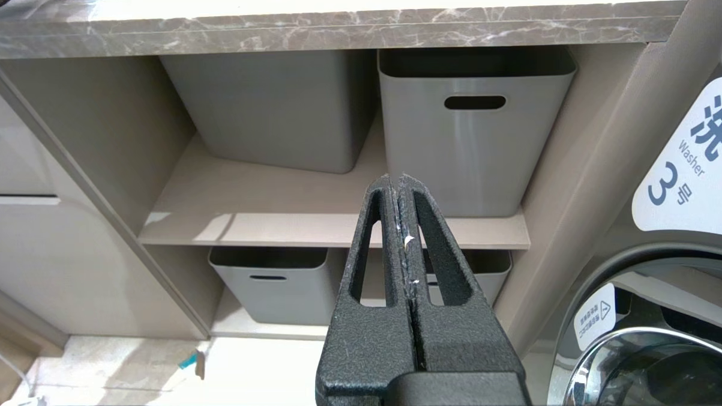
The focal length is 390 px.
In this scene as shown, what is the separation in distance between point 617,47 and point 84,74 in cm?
72.8

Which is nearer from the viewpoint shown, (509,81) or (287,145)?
(509,81)

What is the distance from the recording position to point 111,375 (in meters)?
1.01

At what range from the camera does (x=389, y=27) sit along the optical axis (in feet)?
1.17

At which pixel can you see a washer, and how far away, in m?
[692, 164], 0.316 m

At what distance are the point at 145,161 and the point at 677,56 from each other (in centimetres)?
82.1

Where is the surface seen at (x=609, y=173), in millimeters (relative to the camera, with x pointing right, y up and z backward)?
(306, 36, -476)

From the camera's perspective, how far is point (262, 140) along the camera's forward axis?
78.2cm

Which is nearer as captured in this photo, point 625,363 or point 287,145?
point 625,363

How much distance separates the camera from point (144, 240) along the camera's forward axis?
2.412 ft

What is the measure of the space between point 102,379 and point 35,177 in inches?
25.75

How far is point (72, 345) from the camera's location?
1071 mm

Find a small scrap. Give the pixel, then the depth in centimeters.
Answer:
[191, 362], 100.5 centimeters

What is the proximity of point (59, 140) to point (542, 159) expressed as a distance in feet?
2.37

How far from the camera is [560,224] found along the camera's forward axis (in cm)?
56.7

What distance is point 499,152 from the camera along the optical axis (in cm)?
58.4

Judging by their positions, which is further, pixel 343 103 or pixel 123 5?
pixel 343 103

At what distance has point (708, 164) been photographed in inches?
11.81

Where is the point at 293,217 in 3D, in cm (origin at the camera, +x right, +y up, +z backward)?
(-13.0, -2.6, -75.4)
